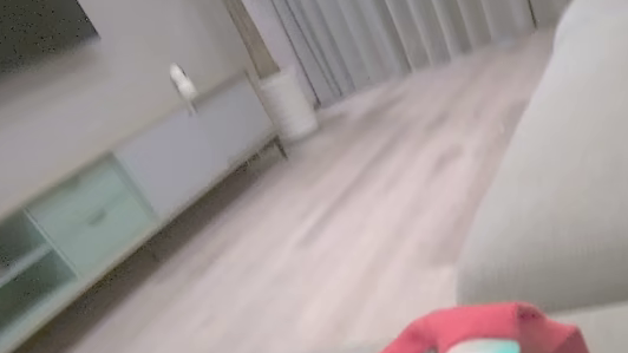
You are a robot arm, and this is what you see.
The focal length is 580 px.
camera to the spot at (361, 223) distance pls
80.0 inches
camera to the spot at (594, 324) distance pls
16.7 inches
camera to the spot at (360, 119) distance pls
139.3 inches
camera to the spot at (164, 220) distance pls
108.4 inches
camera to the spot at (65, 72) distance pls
116.9 inches
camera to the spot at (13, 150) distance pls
105.0 inches
